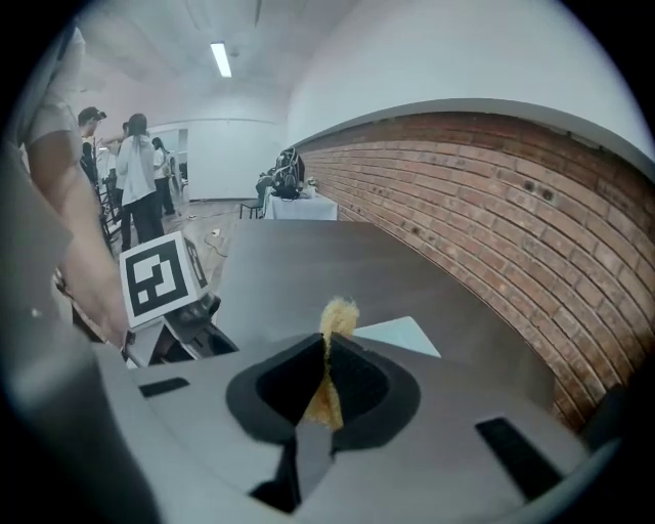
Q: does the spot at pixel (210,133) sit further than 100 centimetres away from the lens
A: yes
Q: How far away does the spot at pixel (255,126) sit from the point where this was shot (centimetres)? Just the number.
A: 264.3
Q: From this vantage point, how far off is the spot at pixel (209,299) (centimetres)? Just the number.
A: 14.6
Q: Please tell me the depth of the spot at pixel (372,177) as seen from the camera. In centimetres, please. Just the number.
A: 94.1
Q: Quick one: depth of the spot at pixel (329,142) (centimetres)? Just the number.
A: 143.4
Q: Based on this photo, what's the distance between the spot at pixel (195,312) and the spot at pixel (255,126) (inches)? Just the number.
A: 163.0
